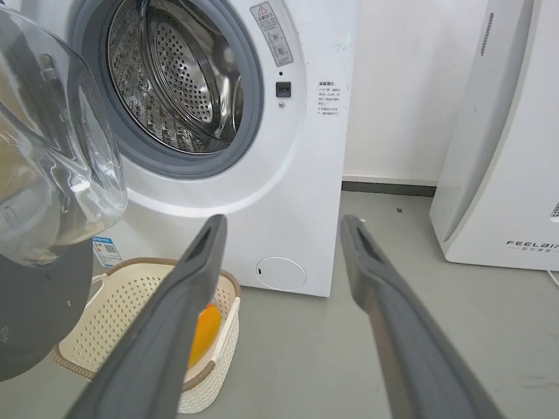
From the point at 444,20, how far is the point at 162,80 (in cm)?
77.7

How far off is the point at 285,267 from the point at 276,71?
38.8cm

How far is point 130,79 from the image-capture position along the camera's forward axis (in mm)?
728

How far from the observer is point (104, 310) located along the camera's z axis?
0.57m

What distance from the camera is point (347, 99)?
1.309 feet

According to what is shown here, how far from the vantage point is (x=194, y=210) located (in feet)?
1.94

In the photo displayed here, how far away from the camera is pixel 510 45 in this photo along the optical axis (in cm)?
48.5

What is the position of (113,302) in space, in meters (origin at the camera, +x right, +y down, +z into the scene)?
(-0.345, 0.194, 0.591)

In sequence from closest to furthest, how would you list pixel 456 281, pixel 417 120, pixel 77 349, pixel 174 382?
pixel 174 382 → pixel 77 349 → pixel 456 281 → pixel 417 120

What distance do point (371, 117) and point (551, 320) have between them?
679 millimetres

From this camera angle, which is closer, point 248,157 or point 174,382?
point 174,382

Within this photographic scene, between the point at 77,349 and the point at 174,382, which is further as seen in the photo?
the point at 77,349

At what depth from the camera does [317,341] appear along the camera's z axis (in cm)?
60.6

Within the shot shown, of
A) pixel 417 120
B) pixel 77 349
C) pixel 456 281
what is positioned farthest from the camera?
pixel 417 120

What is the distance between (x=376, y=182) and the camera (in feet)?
3.33

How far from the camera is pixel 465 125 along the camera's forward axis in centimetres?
66.1

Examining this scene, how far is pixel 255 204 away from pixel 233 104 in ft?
1.34

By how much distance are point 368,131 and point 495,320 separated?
611 mm

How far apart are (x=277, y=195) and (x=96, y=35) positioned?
405 millimetres

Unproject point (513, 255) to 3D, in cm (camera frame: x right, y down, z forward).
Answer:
(57.7, 11.4, 69.9)

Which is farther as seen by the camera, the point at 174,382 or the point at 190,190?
the point at 190,190

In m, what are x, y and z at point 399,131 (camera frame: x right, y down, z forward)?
(0.378, -0.248, 0.901)

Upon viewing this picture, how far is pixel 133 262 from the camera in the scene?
603 mm
